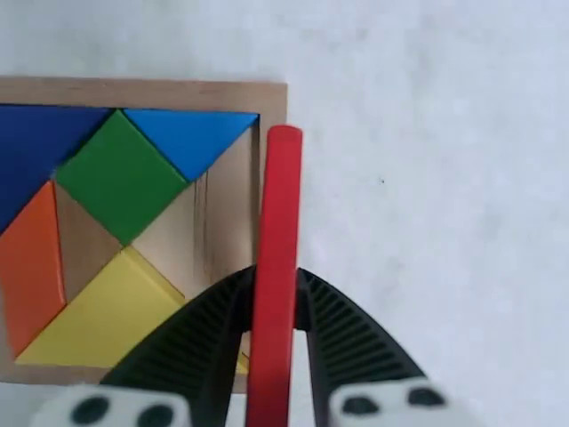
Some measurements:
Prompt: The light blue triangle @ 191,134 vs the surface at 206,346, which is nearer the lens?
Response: The surface at 206,346 is nearer the lens.

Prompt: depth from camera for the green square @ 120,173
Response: 14.0 centimetres, roughly.

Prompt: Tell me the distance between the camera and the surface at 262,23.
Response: Its depth is about 13.5 centimetres.

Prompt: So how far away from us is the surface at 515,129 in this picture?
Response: I'd say 14.0 centimetres.

